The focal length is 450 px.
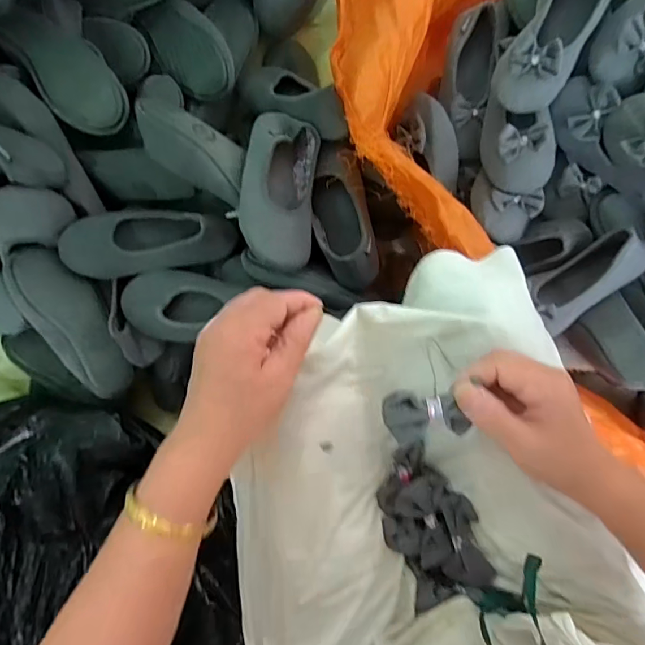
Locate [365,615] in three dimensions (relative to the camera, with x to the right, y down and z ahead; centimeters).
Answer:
(3.7, 24.0, 38.2)

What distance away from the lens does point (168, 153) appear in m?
0.628

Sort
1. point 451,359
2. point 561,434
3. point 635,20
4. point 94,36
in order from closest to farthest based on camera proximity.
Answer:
point 561,434 < point 451,359 < point 635,20 < point 94,36

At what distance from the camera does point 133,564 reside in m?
0.290

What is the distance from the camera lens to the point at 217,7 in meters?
0.739

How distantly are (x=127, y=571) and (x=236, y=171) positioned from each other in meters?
0.497

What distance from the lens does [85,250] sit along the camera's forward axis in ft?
2.233

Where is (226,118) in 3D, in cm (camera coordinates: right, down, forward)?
(-15.9, -34.8, 77.7)

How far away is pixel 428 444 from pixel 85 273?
21.45 inches

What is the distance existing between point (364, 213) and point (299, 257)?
0.111 meters

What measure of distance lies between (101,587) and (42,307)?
478mm

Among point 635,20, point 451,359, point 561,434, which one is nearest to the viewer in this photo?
point 561,434

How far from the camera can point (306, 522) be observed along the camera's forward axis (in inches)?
14.57

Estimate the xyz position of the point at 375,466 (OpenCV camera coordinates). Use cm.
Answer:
(4.8, 12.6, 40.3)

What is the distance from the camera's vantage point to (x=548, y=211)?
66.5 cm

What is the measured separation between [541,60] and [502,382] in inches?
19.89

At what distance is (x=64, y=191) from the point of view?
2.236 ft

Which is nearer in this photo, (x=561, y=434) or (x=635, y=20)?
(x=561, y=434)

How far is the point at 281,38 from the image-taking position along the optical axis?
780 millimetres

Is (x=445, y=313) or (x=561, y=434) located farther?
(x=445, y=313)

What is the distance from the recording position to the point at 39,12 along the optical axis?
68.8 cm

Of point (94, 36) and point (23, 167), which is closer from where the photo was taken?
point (23, 167)

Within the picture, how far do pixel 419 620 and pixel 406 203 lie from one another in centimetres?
45.0
